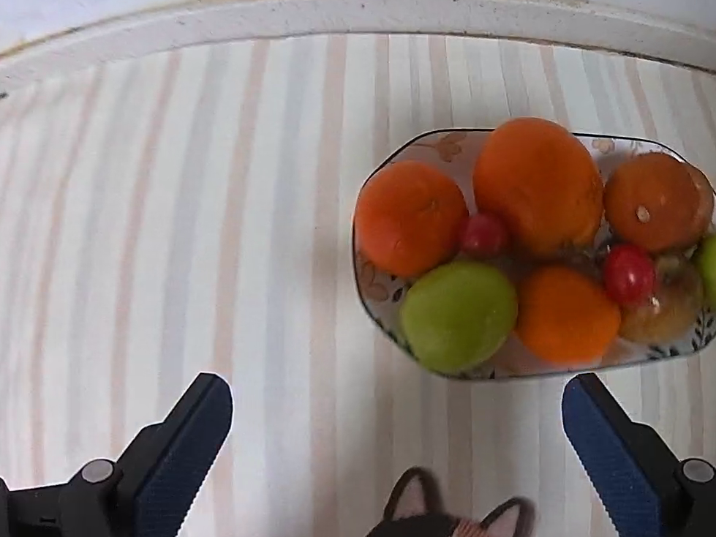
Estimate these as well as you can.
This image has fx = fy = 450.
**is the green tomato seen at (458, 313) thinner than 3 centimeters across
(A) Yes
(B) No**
B

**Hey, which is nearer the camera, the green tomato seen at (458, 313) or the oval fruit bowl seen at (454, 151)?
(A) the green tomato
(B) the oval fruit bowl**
A

